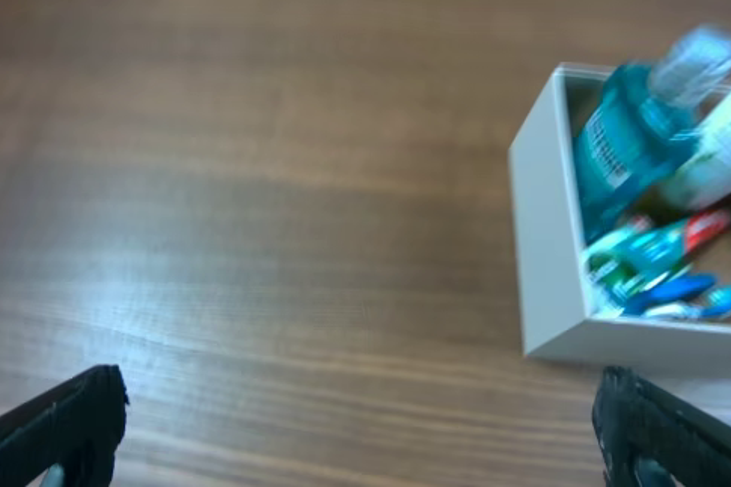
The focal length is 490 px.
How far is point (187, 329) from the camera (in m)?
0.350
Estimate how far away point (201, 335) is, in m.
0.349
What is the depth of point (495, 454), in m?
0.323
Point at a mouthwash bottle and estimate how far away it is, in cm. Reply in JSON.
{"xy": [638, 139], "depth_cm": 30.1}
